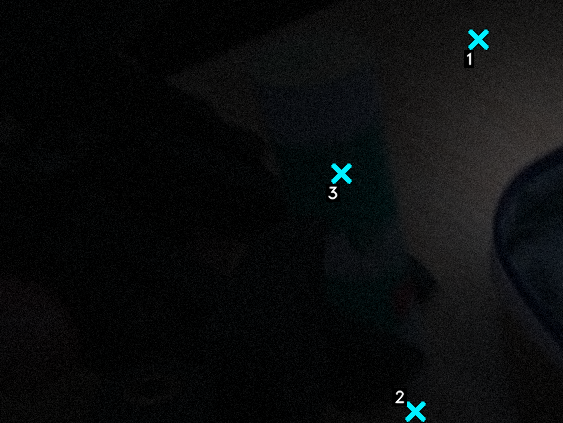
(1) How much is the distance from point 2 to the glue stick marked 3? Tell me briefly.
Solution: It comes to 111 millimeters.
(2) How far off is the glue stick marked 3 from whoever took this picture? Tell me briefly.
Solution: Depth: 154 millimeters.
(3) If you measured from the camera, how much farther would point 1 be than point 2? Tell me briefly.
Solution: Around 171 millimeters, I think.
